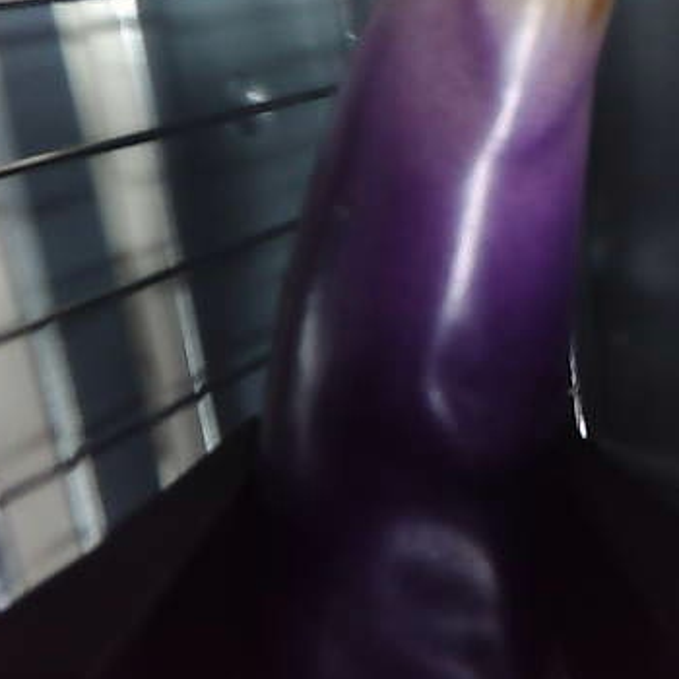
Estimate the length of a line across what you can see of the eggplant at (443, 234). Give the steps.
Real size ~ 2.8 cm
Edge pixels: (302, 220), (574, 247)
Size in the image = sqrt((574 - 302)**2 + (247 - 220)**2) = 273 px
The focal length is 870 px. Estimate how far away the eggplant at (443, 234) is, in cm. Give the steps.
Distance from the camera = focal length * real size / size in the image = 870 * 2.8 / 273 = 8.9 cm
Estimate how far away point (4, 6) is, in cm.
19.3
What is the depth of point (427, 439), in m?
0.083
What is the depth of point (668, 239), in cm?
28.9
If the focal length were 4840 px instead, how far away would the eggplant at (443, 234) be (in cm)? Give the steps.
Distance from the camera = focal length * real size / size in the image = 4840 * 2.8 / 273 = 49.6 cm
